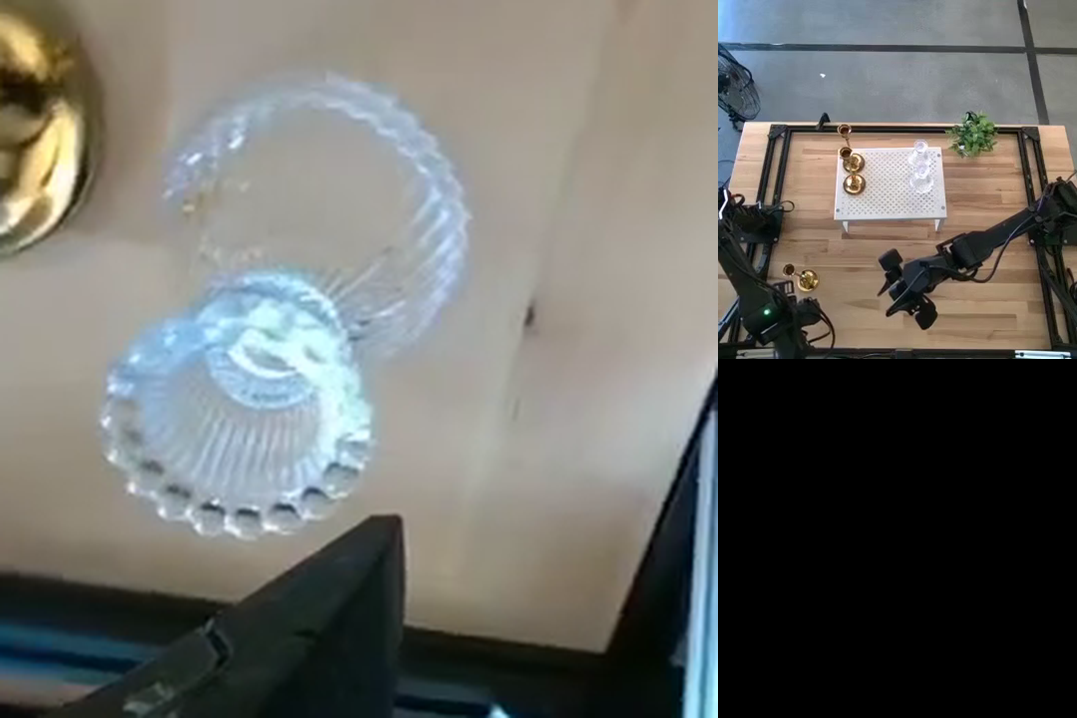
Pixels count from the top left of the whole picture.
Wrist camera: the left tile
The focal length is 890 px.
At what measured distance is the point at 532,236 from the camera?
209 millimetres

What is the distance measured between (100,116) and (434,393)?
0.099 meters

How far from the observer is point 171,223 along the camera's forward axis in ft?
0.708

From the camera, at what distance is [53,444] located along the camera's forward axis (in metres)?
0.247

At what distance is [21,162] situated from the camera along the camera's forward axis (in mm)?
201

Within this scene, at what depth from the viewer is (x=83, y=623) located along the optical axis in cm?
25.8

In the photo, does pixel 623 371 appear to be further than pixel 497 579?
No

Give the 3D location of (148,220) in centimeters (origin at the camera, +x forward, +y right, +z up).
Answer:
(21.6, -4.7, 3.1)

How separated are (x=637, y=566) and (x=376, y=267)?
118 millimetres

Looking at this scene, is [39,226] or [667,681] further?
[667,681]

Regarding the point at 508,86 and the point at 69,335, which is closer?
the point at 508,86

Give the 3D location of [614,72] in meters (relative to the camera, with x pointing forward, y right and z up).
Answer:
(0.190, 0.056, 0.062)

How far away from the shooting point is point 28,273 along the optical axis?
224mm

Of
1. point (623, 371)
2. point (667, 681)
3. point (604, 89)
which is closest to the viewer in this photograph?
point (604, 89)

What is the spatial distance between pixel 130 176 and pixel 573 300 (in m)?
0.106

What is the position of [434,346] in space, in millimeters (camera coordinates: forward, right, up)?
(224, 20, 3)

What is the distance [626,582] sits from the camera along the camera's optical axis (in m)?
0.254

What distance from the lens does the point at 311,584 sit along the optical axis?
0.085m

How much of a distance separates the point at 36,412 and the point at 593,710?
17.3cm

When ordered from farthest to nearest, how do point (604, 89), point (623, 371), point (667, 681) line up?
1. point (667, 681)
2. point (623, 371)
3. point (604, 89)

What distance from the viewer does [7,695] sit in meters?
0.269

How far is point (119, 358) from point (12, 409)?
3.3 centimetres

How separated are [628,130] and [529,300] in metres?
0.046
